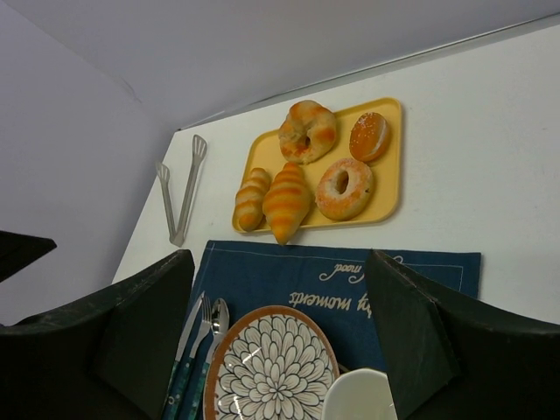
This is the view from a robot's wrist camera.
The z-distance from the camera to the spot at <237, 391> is 46.7cm.
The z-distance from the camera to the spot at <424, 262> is 41.0cm.
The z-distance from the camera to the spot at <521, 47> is 46.5cm.
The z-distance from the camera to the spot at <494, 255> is 37.1cm.
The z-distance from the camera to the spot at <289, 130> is 60.0cm.
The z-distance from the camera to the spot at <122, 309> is 8.4cm.
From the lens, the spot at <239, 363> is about 48.3cm away.
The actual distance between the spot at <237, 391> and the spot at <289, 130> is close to 41.4cm.
